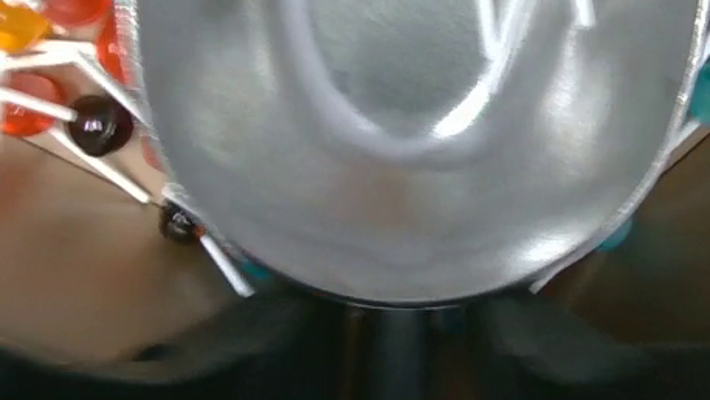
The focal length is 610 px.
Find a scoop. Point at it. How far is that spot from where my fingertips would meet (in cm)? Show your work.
Where the fingertips would meet: pixel (405, 245), depth ≈ 14.9 cm
Scoop: pixel (334, 118), depth ≈ 10.4 cm
Ahead = object depth - fingertip depth = 10.4 - 14.9 = -4.5 cm
Right of the fingertips ≈ -1.1 cm
Down from the fingertips ≈ -2.7 cm
Straight-line distance = √(ahead² + right² + down²) = √((-4.5)² + (-1.1)² + (-2.7)²) = 5.4 cm
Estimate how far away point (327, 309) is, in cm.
11.0
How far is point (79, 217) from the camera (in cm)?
14.2
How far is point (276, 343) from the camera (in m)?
0.09
